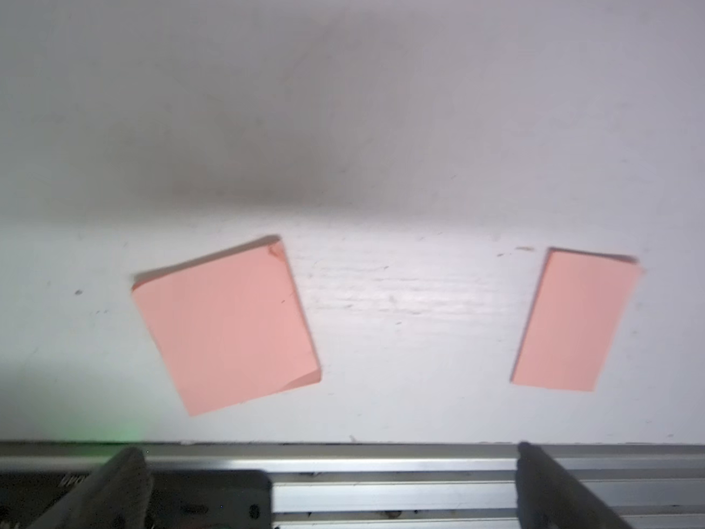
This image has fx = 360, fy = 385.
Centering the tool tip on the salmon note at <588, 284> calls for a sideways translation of one hundred thirty-seven millimetres right.
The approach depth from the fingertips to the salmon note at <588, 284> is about one hundred ten millimetres.
